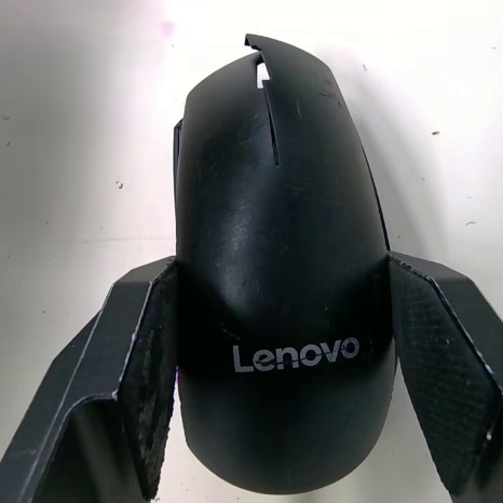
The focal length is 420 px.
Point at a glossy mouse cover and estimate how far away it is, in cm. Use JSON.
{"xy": [287, 351], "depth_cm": 8.1}
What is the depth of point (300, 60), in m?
0.111
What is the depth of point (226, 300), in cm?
8.4
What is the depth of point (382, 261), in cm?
9.5
